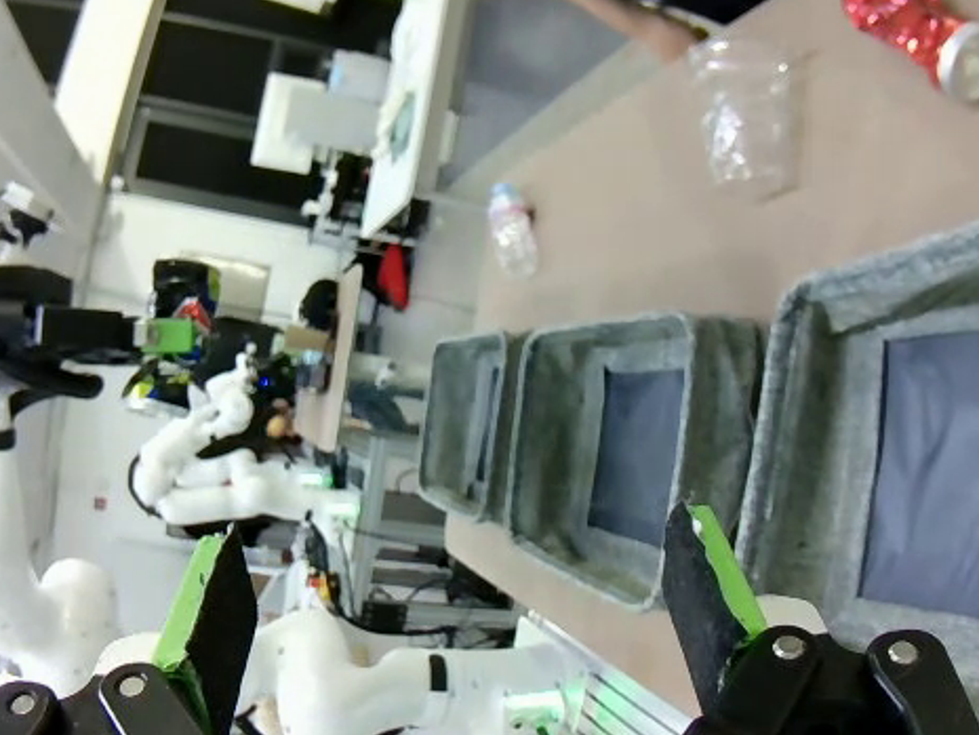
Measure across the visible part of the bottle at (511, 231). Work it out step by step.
Physical size: about 13.4 cm
Endpoints: (502, 183), (521, 276)
Size in pixels = sqrt((521 - 502)^2 + (276 - 183)^2) = 95 px
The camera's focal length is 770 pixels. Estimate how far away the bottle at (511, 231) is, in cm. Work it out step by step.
Distance = focal length * physical size / size in pixels = 770 * 13.4 / 95 = 108.6 cm
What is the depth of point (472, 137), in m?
4.623
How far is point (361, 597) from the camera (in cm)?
240.8
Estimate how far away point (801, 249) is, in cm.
51.8
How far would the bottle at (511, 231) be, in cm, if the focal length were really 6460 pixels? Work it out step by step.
Distance = focal length * physical size / size in pixels = 6460 * 13.4 / 95 = 911.2 cm
